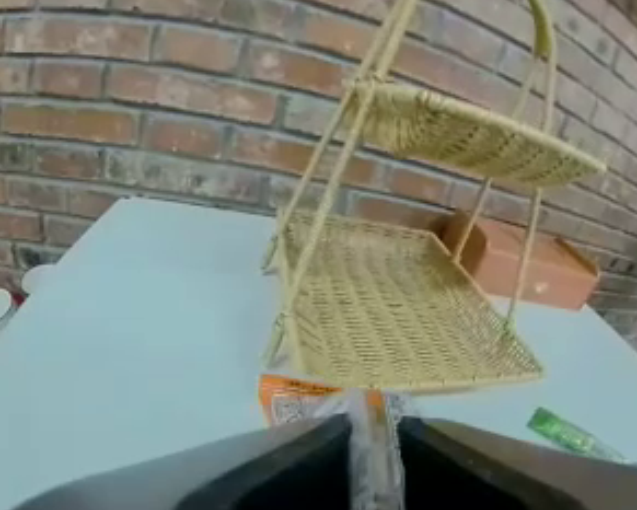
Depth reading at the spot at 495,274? The z-distance from the camera to the spot at 495,274 is 434 mm.
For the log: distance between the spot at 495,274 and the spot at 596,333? The real-world distance between the spot at 495,274 and the spot at 596,333 is approximately 211 mm.
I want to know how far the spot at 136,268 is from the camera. The range from the camera to the spot at 136,268 is 330 mm.
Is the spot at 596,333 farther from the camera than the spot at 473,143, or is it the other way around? When the spot at 596,333 and the spot at 473,143 are compared by camera distance, the farther is the spot at 596,333.
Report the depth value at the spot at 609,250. Relative to the camera, the spot at 609,250 sits at a depth of 654 mm.
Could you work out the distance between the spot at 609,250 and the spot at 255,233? From the spot at 609,250 to the spot at 255,233 it is 852 mm.
